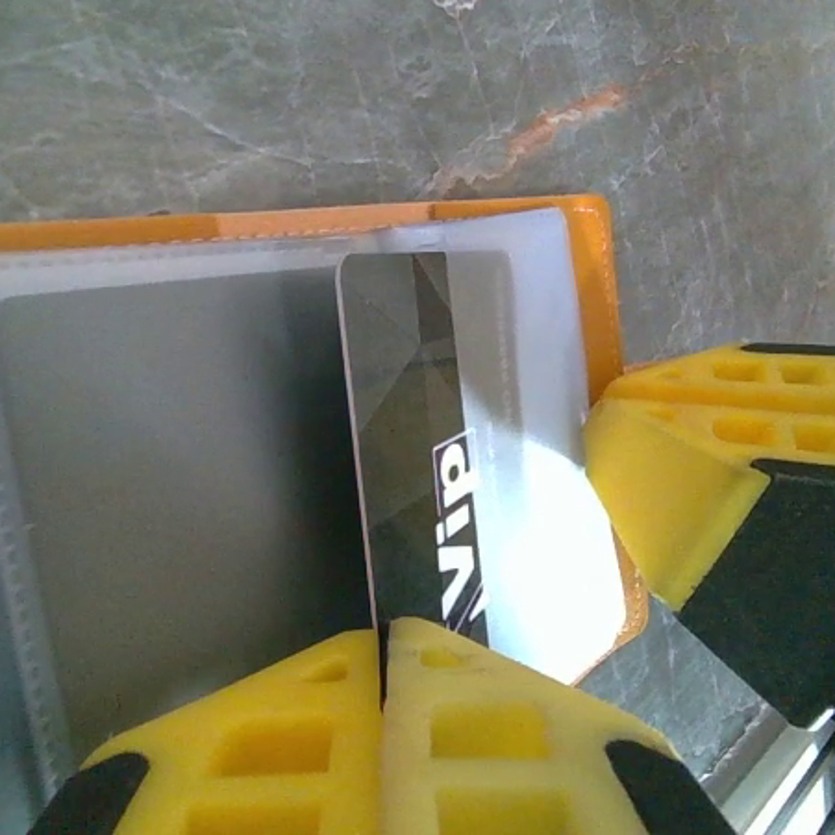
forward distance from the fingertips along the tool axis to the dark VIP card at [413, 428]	2 centimetres
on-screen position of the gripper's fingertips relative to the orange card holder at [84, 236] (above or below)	below
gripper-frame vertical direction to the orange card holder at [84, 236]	up
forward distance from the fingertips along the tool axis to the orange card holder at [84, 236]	2 centimetres
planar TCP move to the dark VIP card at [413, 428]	right 0 centimetres / up 2 centimetres
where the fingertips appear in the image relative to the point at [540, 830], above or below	above
